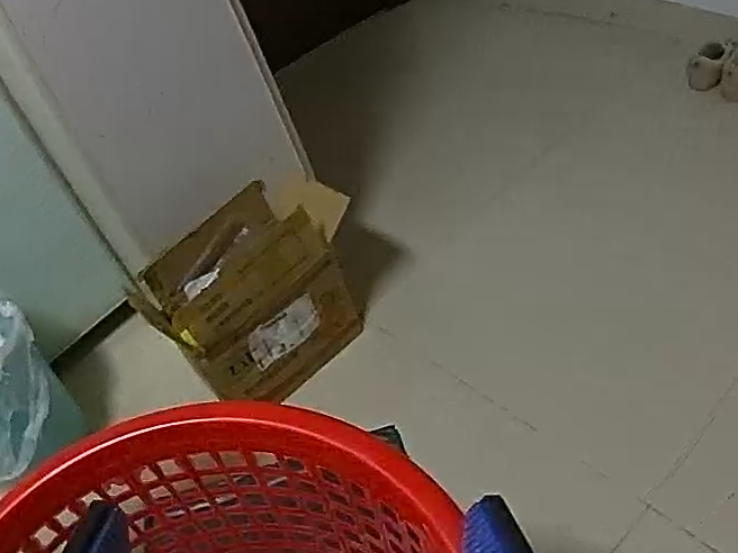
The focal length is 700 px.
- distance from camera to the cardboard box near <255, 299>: 1.013 m.
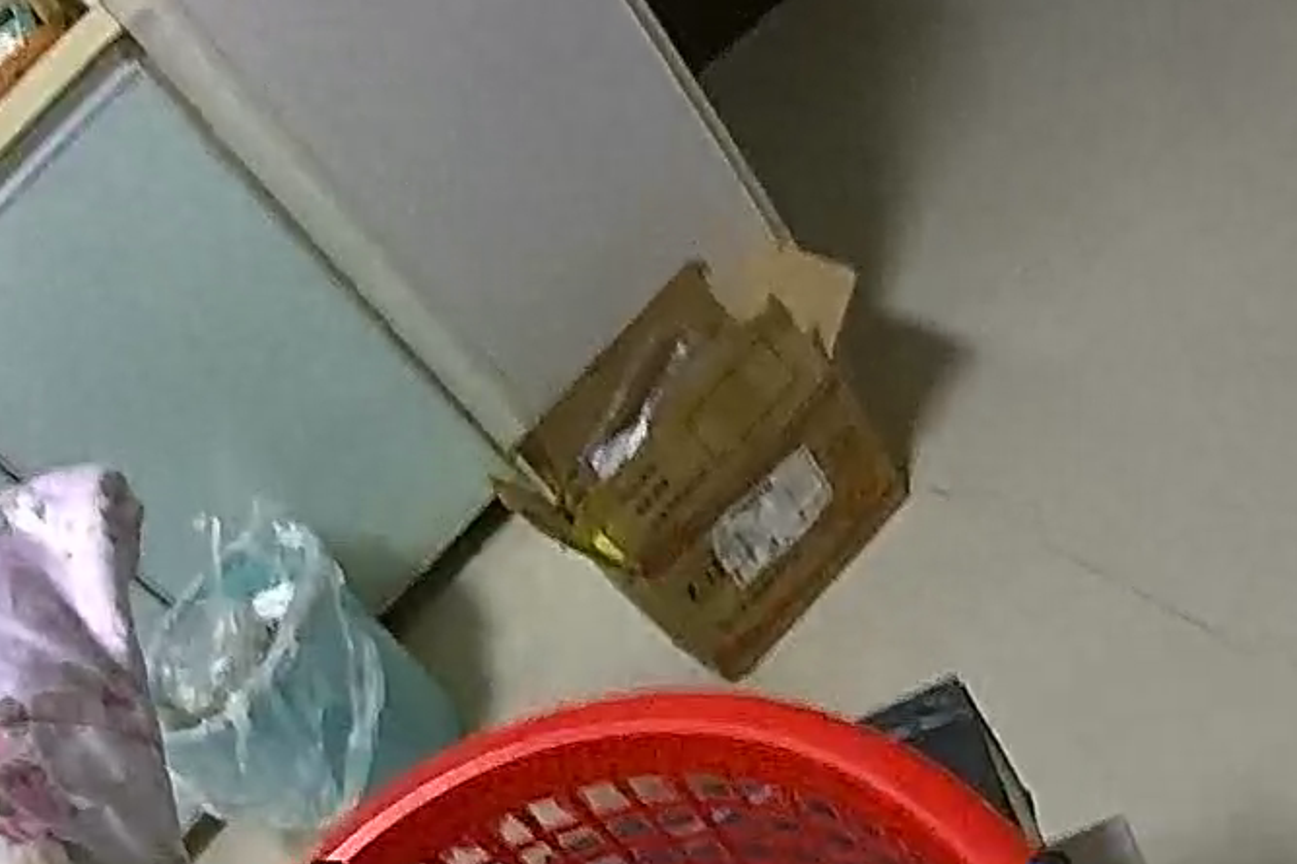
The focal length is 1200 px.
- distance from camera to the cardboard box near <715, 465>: 1.005 m.
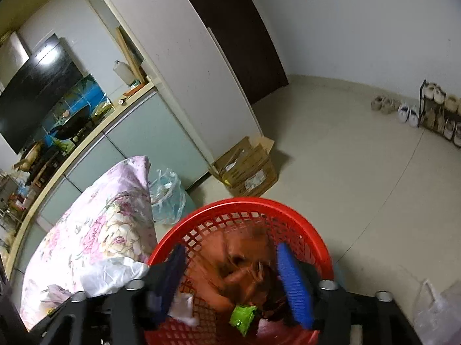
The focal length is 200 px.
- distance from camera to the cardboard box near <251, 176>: 1.021 m.
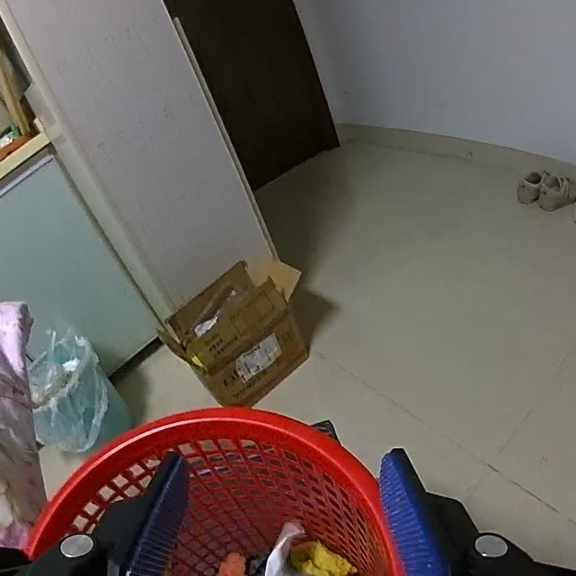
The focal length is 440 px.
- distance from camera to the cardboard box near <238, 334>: 1.003 m.
